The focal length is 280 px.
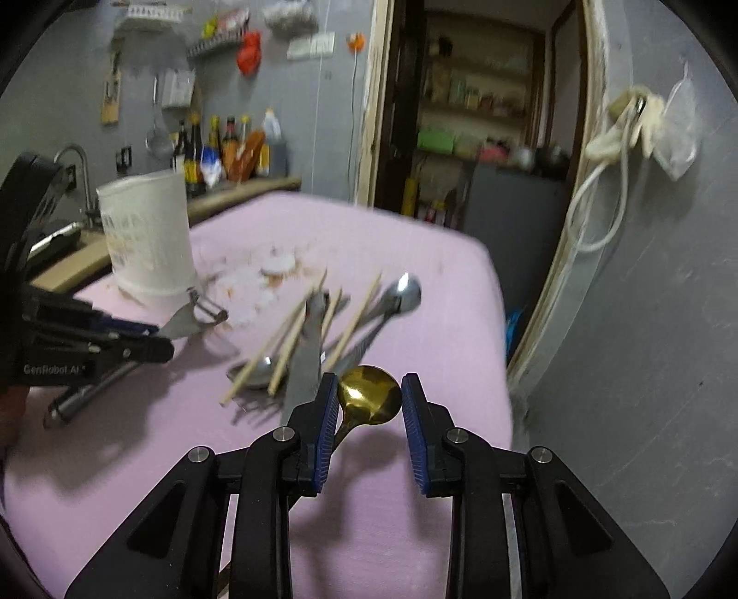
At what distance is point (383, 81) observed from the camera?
2.246ft

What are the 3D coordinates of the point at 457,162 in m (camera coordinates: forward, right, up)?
(1.795, 0.666, 1.056)

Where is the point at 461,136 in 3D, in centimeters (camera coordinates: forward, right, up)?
(169.7, 69.2, 124.0)

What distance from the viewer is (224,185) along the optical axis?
2.522ft

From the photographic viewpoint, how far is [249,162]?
0.785 metres

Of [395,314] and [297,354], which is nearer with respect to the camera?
[297,354]

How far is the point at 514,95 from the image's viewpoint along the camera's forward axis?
1.390m

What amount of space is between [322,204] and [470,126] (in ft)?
5.832

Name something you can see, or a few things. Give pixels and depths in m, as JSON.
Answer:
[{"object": "gold spoon", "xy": [369, 394], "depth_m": 0.115}]

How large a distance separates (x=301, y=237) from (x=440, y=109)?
1.934 metres

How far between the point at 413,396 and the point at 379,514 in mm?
71

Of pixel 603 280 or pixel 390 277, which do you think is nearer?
pixel 390 277

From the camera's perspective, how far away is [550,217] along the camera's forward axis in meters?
1.012

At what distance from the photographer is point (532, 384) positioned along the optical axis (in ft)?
3.296

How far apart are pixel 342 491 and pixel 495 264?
49.88 inches

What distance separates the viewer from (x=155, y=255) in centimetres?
19.8

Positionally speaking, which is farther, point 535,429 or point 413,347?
point 535,429

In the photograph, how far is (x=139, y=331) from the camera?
0.152 metres
